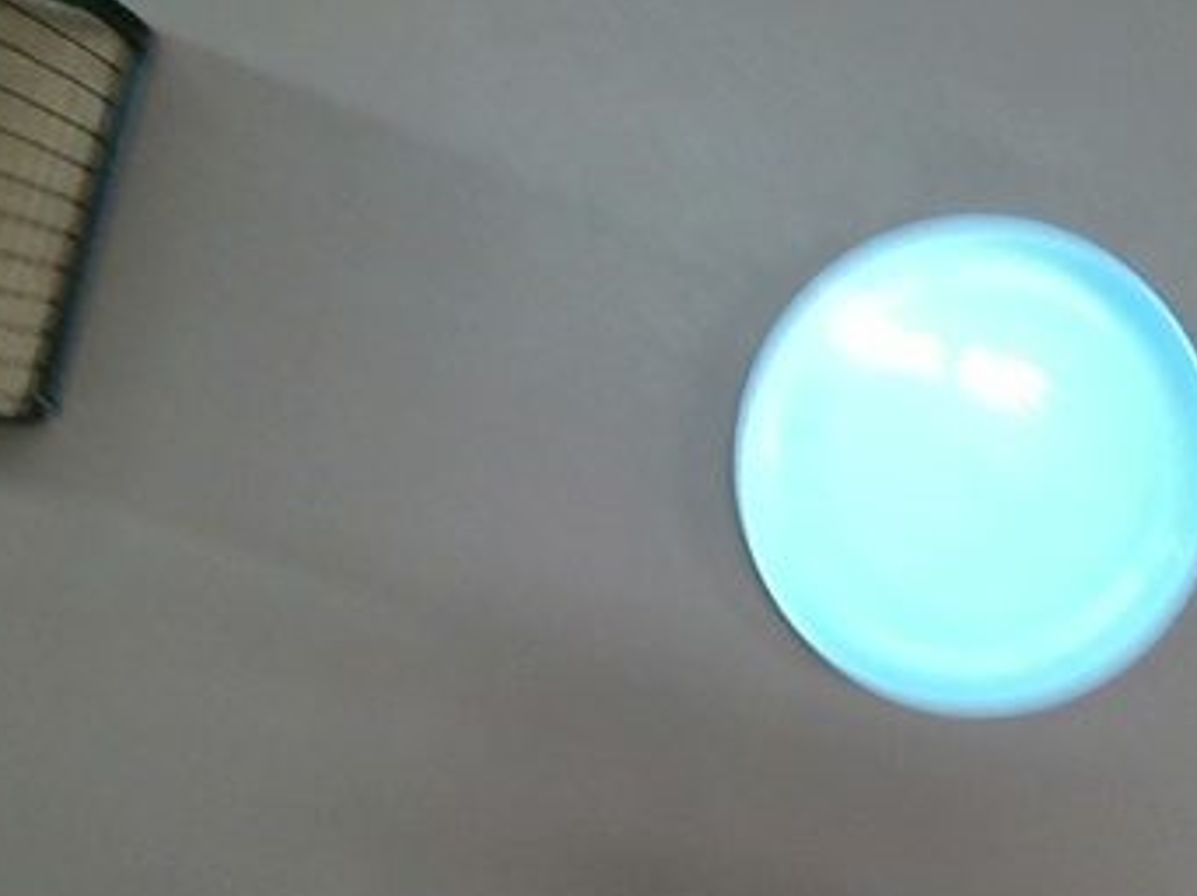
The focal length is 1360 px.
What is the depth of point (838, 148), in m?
0.52
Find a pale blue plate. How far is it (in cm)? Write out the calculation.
Position in the image: (981, 446)
Opposite edges: (980, 218), (980, 712)
Size in the image = 712 - 218 = 494 px
Actual size: about 19.0 cm
Depth = focal length * actual size / size in the image = 1360 * 19.0 / 494 = 52.3 cm
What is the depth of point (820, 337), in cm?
52.1
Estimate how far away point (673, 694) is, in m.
0.55
